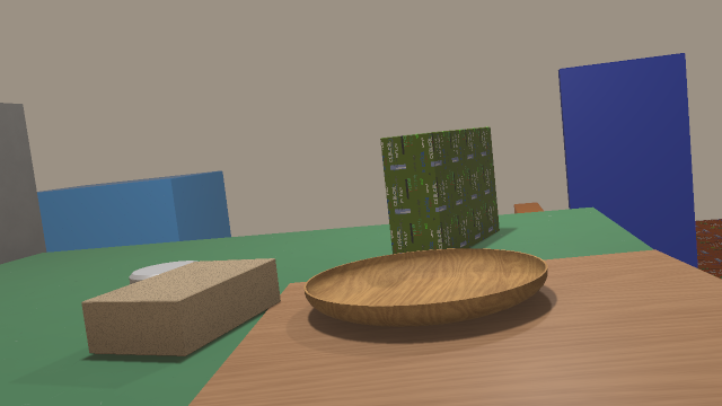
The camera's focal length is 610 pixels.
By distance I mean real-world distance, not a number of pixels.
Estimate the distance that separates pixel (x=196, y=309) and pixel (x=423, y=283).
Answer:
0.238 m
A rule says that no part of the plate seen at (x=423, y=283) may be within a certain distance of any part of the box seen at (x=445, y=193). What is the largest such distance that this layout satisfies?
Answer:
0.071 m
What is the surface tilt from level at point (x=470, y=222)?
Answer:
90°
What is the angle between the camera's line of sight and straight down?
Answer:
85°
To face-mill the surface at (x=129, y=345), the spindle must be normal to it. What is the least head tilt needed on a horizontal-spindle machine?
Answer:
0°
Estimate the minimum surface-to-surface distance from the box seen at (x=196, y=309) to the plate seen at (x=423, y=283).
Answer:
0.046 m
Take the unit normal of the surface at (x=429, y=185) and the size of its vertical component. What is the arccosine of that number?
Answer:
90°
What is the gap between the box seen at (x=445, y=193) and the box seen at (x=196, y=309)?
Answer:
0.199 m
